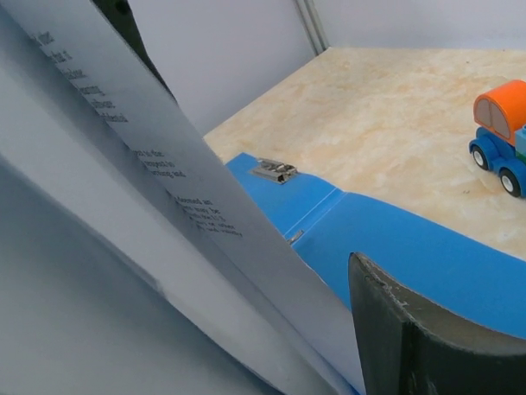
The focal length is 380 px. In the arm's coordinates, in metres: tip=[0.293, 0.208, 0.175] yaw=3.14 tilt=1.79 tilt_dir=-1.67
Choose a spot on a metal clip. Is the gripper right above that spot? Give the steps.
Metal clip: pixel (275, 169)
Spot straight below the gripper: below the picture
Error right in the picture ~ -0.078 m
Error up in the picture ~ 0.361 m
Picture right, in the arm's axes = (cos(yaw), sin(yaw)) = (cos(3.14), sin(3.14)) = (-1.000, 0.002)
Picture up, in the arm's axes = (-sin(yaw), cos(yaw)) = (-0.002, -1.000)
Move = error right * picture right + error up * picture up = -0.078 * (-1.000, 0.002) + 0.361 * (-0.002, -1.000) = (0.077, -0.361) m
Target = tip + move = (0.293, 0.208) + (0.077, -0.361) = (0.370, -0.153) m
Distance to move = sqrt(0.077**2 + (-0.361)**2) = 0.369 m
Lined up (within 0.02 m)? 0.369 >= 0.02, so no
